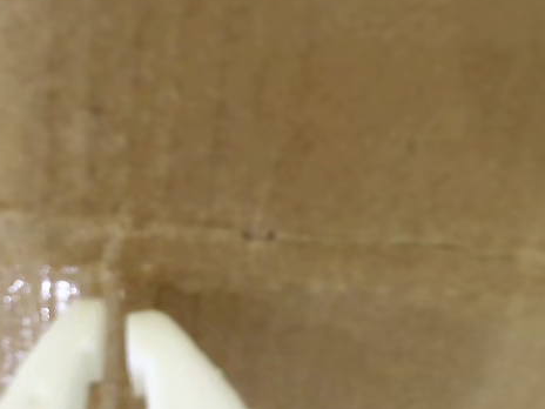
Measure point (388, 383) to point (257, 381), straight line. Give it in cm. approximately 1.4 cm
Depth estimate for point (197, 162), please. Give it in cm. approximately 8.9 cm
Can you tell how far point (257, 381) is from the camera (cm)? approximately 10.0 cm
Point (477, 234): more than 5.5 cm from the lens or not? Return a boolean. true
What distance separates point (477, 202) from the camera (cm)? approximately 9.4 cm
